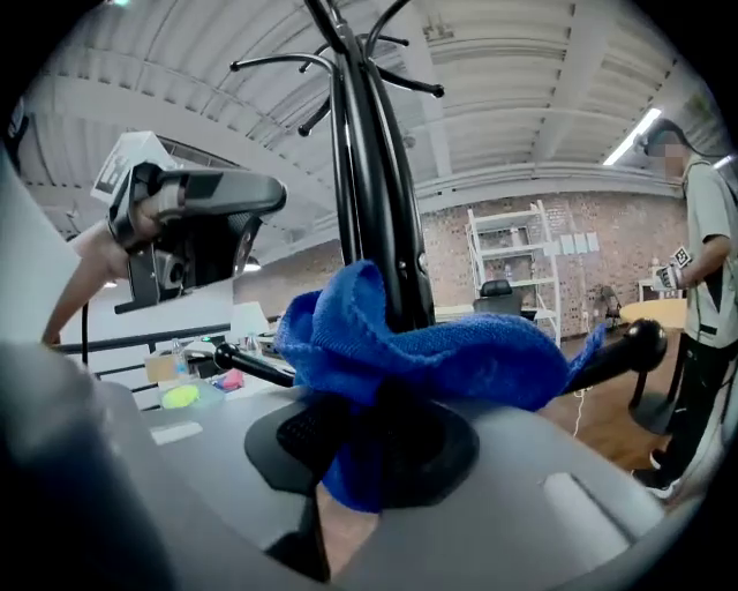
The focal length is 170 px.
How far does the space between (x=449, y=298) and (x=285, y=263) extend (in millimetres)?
4020

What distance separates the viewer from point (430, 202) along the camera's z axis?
2.763m

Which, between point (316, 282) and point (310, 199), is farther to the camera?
point (316, 282)

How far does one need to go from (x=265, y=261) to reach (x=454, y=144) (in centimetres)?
520.6

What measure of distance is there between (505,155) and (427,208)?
5.373 ft

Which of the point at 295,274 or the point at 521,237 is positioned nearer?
the point at 521,237

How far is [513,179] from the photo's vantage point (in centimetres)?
199.9

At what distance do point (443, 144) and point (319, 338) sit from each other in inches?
95.20

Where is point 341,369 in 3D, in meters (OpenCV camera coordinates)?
(-0.014, 0.042, 0.089)

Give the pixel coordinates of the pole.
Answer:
[375,174]

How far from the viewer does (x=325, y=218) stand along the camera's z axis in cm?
311.8

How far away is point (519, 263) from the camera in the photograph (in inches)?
86.43

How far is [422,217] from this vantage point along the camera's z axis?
9.372ft

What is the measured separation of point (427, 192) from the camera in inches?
98.27

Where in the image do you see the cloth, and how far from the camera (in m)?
(427, 348), 0.086 m

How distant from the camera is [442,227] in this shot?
2721mm

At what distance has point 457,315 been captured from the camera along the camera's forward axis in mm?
2095

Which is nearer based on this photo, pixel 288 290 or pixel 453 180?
pixel 453 180

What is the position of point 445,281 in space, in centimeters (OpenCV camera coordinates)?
(130.9, -18.0, 273.6)
